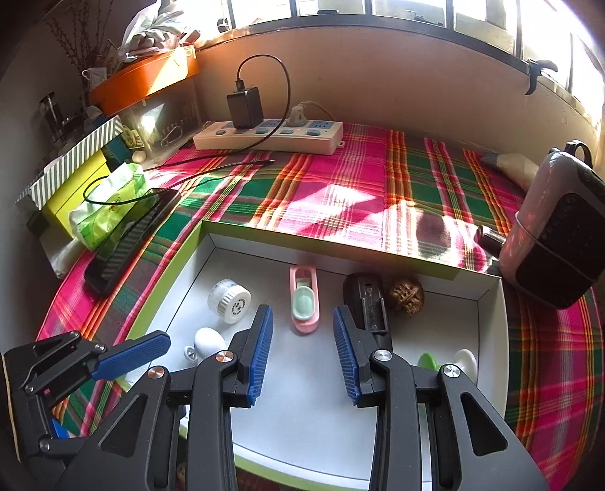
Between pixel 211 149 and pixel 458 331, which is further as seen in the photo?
pixel 211 149

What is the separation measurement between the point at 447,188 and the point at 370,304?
208 mm

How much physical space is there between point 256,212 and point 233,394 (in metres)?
0.188

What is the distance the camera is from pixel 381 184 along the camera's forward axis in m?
0.249

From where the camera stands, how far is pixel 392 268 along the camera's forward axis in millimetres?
150

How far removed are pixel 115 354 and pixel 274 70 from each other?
49.5 centimetres

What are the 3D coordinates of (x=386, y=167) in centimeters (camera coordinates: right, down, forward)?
(11.1, -11.2, 27.3)

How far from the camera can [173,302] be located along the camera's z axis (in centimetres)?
16.2

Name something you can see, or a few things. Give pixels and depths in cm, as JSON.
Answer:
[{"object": "box", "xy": [488, 302], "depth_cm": 12.9}]

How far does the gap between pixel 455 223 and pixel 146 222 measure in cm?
34.4

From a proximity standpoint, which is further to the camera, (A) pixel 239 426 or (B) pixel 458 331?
(B) pixel 458 331

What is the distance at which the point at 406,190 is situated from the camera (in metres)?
0.242

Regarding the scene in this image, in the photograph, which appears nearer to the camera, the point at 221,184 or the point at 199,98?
the point at 221,184

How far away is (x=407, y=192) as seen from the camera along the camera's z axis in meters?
0.238

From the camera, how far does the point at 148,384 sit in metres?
0.058

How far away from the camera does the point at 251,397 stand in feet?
0.216

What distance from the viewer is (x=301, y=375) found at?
13.4 centimetres

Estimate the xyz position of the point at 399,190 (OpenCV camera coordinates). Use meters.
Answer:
(0.112, -0.071, 0.241)
